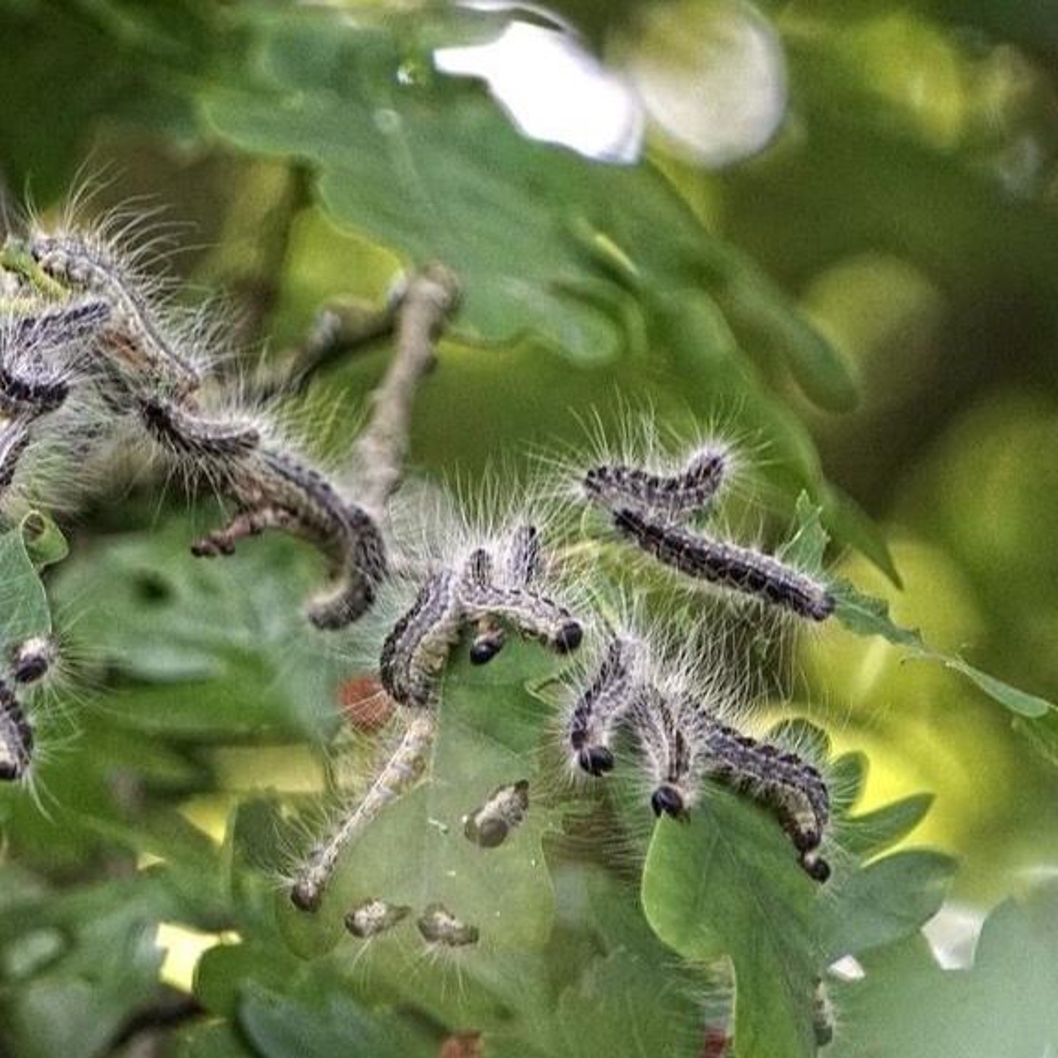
What's farther from the viewpoint: the twig at pixel <405, 381> or the caterpillar body segment at pixel <726, 564>?
twig
